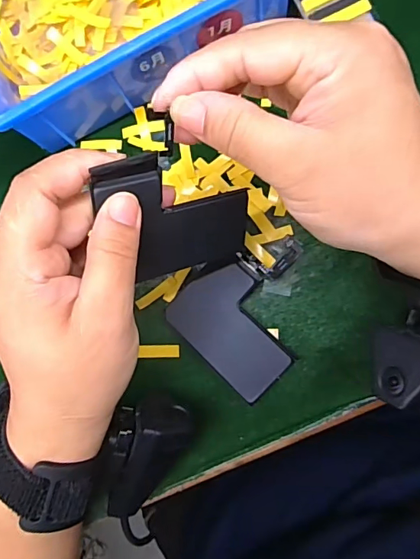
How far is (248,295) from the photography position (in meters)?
0.279

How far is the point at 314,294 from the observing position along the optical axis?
0.892 ft

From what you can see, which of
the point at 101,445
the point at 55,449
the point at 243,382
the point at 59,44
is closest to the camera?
the point at 55,449

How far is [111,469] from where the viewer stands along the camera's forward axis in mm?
224

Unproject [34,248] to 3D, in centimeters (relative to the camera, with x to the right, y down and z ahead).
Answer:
(-6.3, -1.1, 16.1)

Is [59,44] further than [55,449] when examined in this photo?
Yes

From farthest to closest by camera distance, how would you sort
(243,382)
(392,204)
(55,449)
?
(243,382) → (55,449) → (392,204)

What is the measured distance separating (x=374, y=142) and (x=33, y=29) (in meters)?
0.262

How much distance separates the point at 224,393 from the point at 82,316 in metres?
0.131

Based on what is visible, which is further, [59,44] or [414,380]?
[59,44]

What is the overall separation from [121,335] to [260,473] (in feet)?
0.893

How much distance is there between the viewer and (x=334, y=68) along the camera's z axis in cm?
14.6

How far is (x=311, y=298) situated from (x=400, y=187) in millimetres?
129

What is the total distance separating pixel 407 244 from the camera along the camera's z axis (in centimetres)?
16.3

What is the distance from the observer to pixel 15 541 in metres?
0.202

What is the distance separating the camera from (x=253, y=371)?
0.844 feet

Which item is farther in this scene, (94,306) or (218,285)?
(218,285)

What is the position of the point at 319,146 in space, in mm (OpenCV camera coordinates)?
(36, -44, 150)

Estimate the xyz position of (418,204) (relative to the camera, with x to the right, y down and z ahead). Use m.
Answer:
(0.071, -0.025, 0.153)

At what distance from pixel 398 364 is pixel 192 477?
15.2 centimetres

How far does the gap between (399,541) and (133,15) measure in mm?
349

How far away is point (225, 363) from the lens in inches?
10.26

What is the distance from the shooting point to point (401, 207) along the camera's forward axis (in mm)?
153
